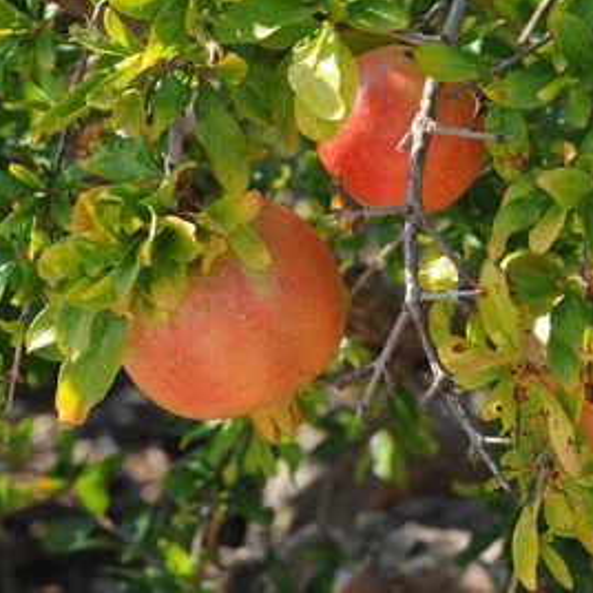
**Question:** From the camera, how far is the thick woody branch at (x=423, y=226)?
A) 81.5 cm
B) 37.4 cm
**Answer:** A) 81.5 cm

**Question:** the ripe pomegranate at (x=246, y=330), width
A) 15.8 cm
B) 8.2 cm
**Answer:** B) 8.2 cm

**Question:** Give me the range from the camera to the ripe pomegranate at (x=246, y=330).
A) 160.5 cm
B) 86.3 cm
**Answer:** B) 86.3 cm

